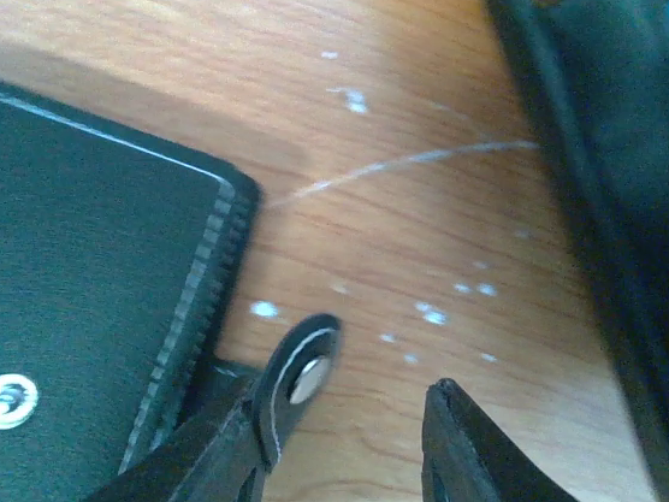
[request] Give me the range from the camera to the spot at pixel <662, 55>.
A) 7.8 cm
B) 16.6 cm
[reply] A)
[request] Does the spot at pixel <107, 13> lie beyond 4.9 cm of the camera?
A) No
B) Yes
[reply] B)
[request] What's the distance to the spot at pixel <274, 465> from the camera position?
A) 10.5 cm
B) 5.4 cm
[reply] A)
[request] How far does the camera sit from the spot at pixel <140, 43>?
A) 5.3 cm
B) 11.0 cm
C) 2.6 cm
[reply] B)
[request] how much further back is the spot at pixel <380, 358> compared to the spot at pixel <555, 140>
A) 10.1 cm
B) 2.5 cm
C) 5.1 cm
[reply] B)
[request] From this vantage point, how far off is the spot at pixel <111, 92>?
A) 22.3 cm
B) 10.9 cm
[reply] B)
